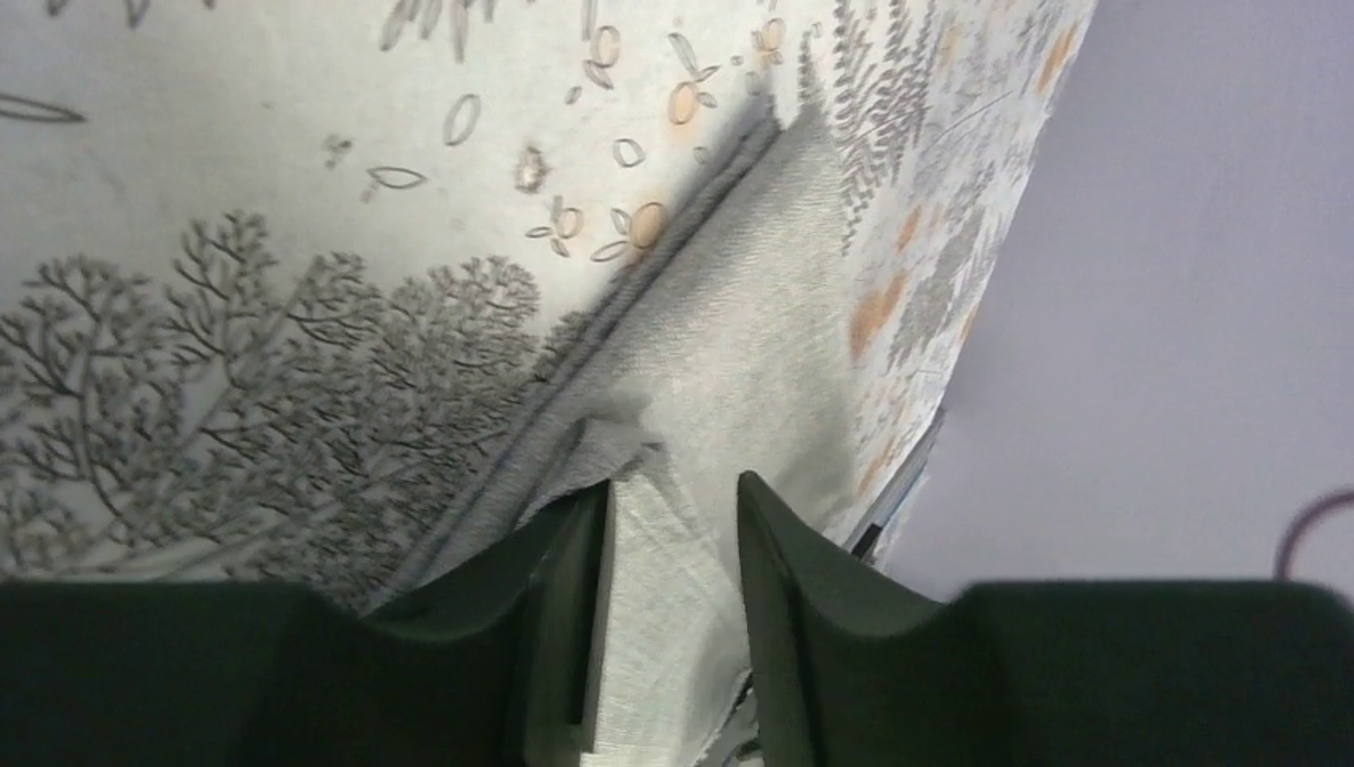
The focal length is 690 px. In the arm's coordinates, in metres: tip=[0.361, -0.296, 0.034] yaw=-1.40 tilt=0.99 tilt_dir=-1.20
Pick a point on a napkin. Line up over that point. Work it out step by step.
Napkin: pixel (751, 288)
Spot straight below the gripper: (627, 455)
Gap right in the image: about 0.039 m
Gap up in the image: about 0.027 m
Image right, in the arm's axes = (cos(yaw), sin(yaw)) = (cos(-1.40), sin(-1.40)) = (0.170, -0.985)
Image up, in the arm's axes = (-sin(yaw), cos(yaw)) = (0.985, 0.170)
Move = gap right * image right + gap up * image up = 0.039 * (0.170, -0.985) + 0.027 * (0.985, 0.170) = (0.033, -0.034) m
New position = tip + move = (0.361, -0.296) + (0.033, -0.034) = (0.394, -0.330) m
Length of the move = sqrt(0.033^2 + (-0.034)^2) = 0.047 m
Lined up before the move (within 0.02 m)? 0.047 >= 0.02, so no
